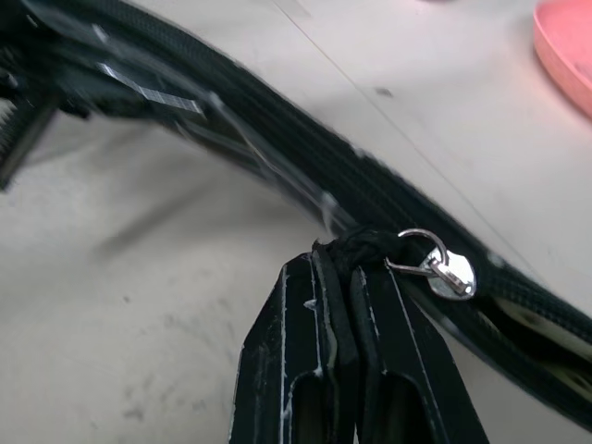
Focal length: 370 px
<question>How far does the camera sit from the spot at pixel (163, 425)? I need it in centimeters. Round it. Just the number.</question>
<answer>15</answer>
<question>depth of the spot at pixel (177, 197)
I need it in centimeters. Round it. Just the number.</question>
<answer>21</answer>
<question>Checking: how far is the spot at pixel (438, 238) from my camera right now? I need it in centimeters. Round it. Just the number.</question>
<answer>9</answer>
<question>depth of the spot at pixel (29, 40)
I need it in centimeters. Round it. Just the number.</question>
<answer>12</answer>
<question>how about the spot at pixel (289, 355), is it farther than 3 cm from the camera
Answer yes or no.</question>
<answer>yes</answer>
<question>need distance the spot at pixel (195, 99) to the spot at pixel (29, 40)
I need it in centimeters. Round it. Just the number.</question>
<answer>7</answer>
